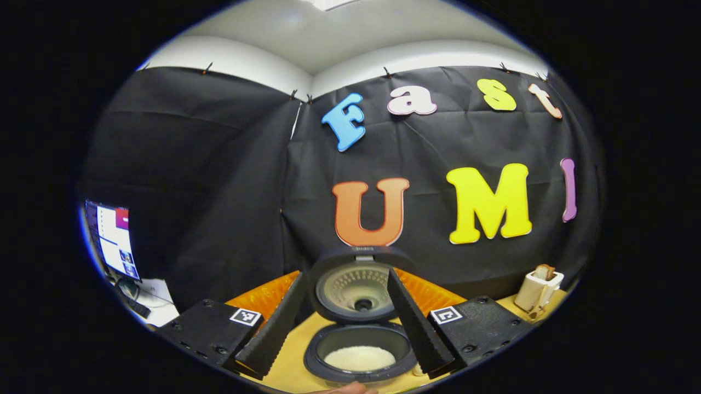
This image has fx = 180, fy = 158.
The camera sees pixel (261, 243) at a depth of 68.0 cm.
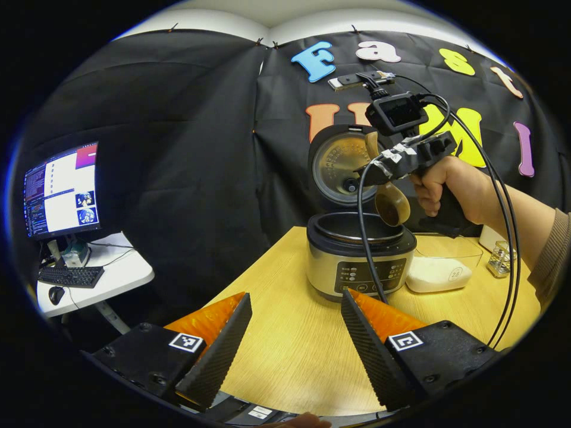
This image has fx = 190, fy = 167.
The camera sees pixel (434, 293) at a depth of 26.9 cm.
